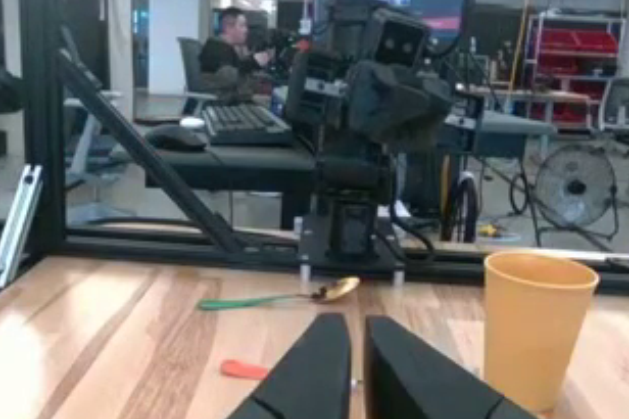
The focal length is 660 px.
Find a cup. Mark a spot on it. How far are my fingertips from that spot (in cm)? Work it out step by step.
Where the fingertips would meet: at (358, 341), depth ≈ 10.9 cm
Cup: at (540, 293), depth ≈ 46.4 cm
Ahead = object depth - fingertip depth = 46.4 - 10.9 = 35.5 cm
Right of the fingertips ≈ 16.2 cm
Down from the fingertips ≈ 2.7 cm
Distance = sqrt(ahead^2 + right^2 + down^2) = sqrt(35.5^2 + 16.2^2 + 2.7^2) = 39.1 cm
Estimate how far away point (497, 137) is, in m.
1.186
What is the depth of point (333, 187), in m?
0.750
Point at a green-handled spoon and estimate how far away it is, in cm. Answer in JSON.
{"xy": [329, 293], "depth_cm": 70.2}
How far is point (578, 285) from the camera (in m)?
0.464
